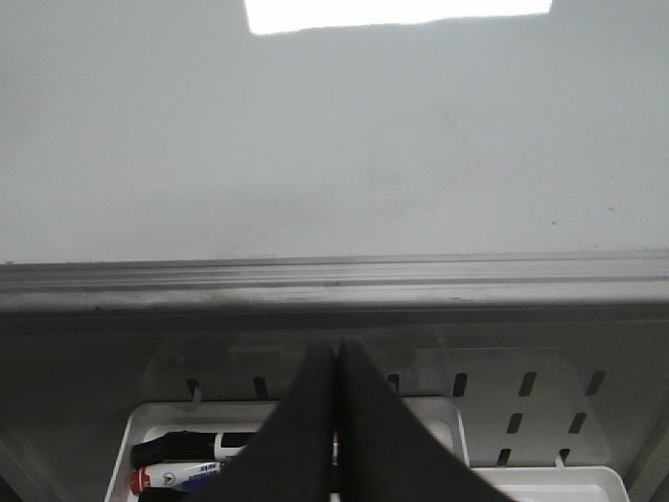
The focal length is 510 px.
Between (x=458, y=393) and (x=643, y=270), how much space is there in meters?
0.15

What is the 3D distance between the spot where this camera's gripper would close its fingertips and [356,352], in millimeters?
16

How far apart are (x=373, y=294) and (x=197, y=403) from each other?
18.3cm

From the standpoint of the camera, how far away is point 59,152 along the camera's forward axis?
0.20m

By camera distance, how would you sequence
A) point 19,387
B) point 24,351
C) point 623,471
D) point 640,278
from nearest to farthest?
1. point 640,278
2. point 24,351
3. point 19,387
4. point 623,471

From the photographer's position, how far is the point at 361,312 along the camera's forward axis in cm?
19.5

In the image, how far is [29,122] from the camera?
206 millimetres

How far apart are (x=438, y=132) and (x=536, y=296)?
72 millimetres

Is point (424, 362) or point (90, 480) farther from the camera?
point (90, 480)

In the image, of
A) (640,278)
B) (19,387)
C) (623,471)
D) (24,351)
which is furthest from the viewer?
(623,471)

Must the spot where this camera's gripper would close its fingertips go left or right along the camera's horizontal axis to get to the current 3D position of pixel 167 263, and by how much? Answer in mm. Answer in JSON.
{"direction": "left", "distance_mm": 67}

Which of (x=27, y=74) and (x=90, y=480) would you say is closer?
(x=27, y=74)

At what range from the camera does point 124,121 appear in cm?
20.4

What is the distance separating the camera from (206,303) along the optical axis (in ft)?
0.63

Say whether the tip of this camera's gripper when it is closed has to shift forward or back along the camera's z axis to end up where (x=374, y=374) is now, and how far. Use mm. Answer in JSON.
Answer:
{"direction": "back", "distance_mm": 23}

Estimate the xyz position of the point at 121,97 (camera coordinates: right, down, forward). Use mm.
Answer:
(-86, -56, 205)

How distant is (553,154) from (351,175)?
0.252ft

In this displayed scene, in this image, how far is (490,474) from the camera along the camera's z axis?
0.37m

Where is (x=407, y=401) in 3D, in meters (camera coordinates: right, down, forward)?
(0.042, 0.099, 0.317)

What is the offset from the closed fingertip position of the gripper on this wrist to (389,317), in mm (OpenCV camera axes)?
(19, -2, 81)

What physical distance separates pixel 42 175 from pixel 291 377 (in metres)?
0.17

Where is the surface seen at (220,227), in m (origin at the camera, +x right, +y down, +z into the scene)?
(-0.046, -0.005, 0.200)

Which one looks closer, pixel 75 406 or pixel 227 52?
pixel 227 52

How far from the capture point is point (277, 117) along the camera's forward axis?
20.2cm

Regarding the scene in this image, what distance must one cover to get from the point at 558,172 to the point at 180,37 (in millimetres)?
156

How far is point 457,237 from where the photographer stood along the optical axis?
0.19 metres

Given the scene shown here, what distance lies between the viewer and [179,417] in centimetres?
32.1
